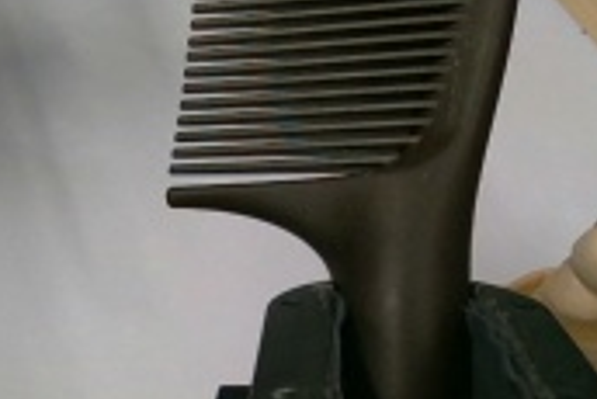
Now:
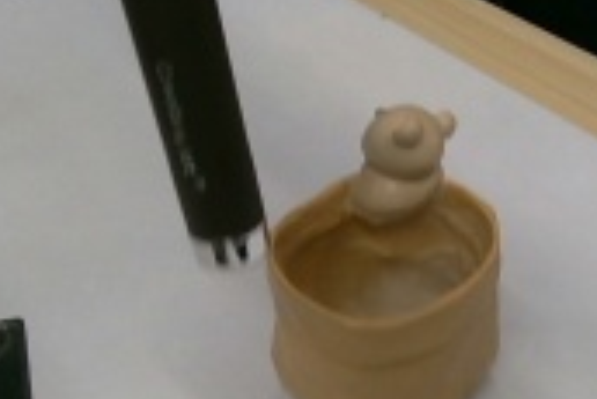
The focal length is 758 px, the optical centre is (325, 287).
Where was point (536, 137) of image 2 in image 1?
out of view
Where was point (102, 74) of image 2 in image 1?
hidden
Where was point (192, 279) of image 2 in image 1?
hidden
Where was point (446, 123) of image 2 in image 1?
out of view
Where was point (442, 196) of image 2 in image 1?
out of view
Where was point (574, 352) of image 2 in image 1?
out of view
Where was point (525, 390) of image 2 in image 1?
out of view
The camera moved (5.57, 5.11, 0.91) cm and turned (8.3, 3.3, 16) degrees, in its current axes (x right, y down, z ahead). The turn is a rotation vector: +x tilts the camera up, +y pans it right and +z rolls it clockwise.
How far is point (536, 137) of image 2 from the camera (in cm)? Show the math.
In image 1: out of view, so can't triangulate
Estimated depth ≈ 40.3 cm
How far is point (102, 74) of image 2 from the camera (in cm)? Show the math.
In image 1: hidden, so can't triangulate
Estimated depth ≈ 45.0 cm
